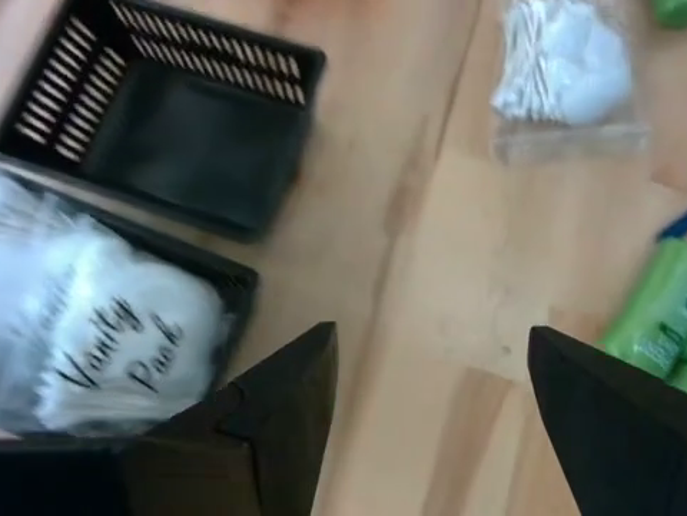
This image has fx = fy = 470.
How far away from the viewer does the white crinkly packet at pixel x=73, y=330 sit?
Looks like 8.5 in.
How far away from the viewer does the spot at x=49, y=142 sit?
Looks like 11.2 in.
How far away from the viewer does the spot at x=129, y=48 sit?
Looks like 12.0 in.
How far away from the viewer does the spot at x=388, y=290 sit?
Looks like 10.9 in.
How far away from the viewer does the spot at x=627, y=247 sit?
Looks like 10.4 in.
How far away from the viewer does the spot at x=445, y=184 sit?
Looks like 11.2 in.
